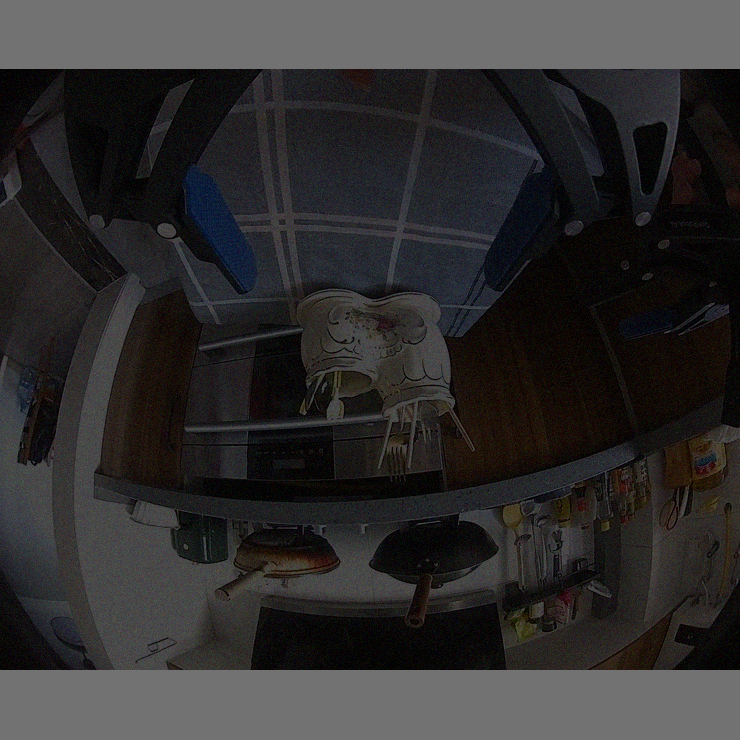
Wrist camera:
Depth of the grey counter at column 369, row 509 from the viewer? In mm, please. 441
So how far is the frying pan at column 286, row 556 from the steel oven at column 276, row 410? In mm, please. 397
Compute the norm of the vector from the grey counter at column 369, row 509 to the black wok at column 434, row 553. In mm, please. 259
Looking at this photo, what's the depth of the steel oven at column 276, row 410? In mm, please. 571
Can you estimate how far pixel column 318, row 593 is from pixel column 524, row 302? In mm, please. 1209
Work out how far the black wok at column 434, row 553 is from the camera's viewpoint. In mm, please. 543
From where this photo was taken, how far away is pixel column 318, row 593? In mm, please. 835
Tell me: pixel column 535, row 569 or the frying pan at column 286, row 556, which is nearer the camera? frying pan at column 286, row 556
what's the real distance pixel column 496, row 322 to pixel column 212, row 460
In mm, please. 708
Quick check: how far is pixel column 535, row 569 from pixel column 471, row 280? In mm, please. 1062
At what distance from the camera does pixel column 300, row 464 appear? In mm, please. 518
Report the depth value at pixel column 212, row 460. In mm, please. 536
